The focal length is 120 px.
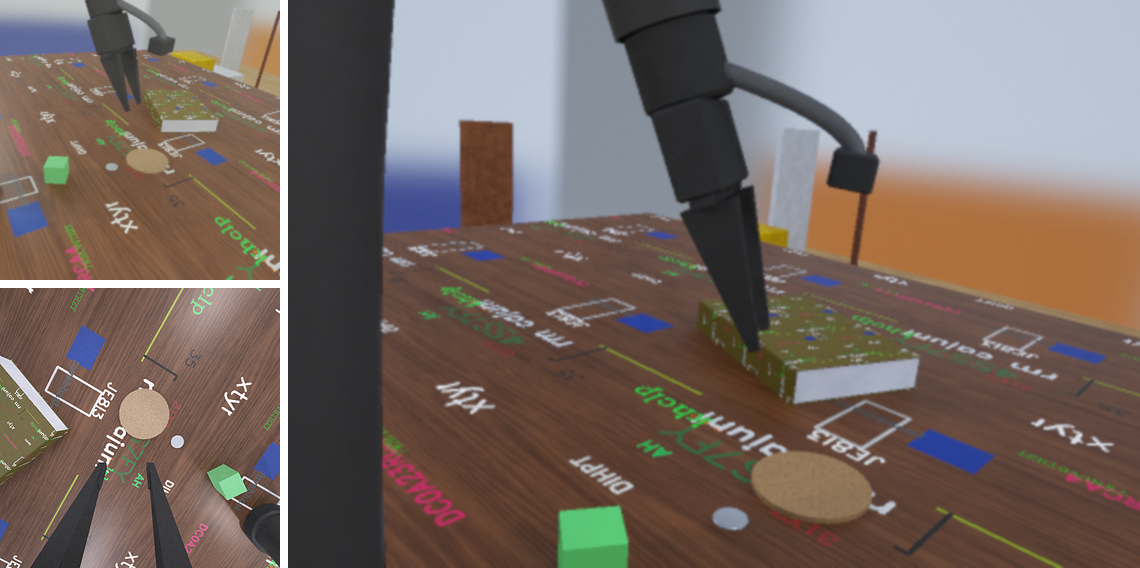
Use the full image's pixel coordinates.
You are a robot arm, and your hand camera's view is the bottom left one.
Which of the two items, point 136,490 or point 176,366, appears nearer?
point 176,366

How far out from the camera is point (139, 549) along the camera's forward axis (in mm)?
241

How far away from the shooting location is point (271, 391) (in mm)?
212

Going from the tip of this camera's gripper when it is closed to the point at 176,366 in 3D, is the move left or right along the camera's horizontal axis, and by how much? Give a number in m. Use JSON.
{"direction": "right", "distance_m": 0.075}

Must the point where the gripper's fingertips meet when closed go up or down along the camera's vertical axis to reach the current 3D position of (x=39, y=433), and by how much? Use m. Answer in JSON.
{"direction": "up", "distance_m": 0.028}

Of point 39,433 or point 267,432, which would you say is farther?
point 267,432

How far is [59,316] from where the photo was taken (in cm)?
20.0

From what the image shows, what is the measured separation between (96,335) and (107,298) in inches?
2.37

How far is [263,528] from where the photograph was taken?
0.21 m

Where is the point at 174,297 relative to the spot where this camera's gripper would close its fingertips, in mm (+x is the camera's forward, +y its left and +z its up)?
(76, -70, 250)

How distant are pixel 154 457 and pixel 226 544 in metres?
0.23

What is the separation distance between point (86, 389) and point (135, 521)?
0.26m

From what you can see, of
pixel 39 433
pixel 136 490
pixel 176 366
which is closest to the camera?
pixel 39 433

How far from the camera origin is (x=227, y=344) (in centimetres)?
20.4

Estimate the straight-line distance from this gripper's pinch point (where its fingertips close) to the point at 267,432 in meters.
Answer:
0.26

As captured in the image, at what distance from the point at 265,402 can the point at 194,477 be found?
0.18 meters

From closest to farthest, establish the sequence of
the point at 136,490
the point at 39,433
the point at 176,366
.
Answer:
the point at 39,433 → the point at 176,366 → the point at 136,490

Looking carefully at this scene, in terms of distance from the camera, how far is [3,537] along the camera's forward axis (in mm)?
239

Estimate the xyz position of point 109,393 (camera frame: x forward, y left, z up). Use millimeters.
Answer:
(212, 54, 60)

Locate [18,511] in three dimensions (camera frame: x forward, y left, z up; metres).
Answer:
(0.234, 0.235, -0.162)

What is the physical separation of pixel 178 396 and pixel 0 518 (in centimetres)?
41.1

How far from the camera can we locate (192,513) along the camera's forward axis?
0.23 m

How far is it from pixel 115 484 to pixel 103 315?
0.964 ft

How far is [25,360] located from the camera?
207 mm

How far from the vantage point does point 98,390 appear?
0.694ft

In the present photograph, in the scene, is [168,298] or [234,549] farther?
[234,549]

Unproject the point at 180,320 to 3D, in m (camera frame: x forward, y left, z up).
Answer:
(0.200, -0.067, 0.178)
